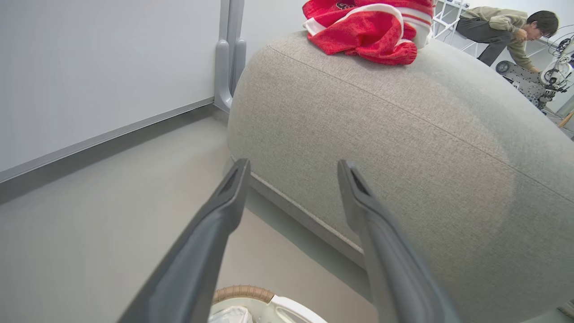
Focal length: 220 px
Q1. is the spot at pixel (105, 247) closer than 80 centimeters to the camera
Answer yes or no.
A1. yes

Q2. How far away does the spot at pixel (104, 95) sit from the point where this was shot? Round it.
A2. 39 centimeters

Q3. Tell me the distance from the viewpoint to the spot at pixel (241, 134). Round it.
A3. 37 centimeters

Q4. Could you estimate how far the spot at pixel (505, 158) is from the camera? Round it.
A4. 23 centimeters

Q5. dist the spot at pixel (241, 134) to the spot at pixel (104, 95)? Round it.
A5. 27 centimeters

Q6. What's the distance to the spot at pixel (325, 215) from the camera position? Round it.
A6. 34 centimeters

Q7. Quick check: how far is the spot at pixel (261, 249) from the spot at pixel (105, 247)? Round it.
A7. 26 centimeters

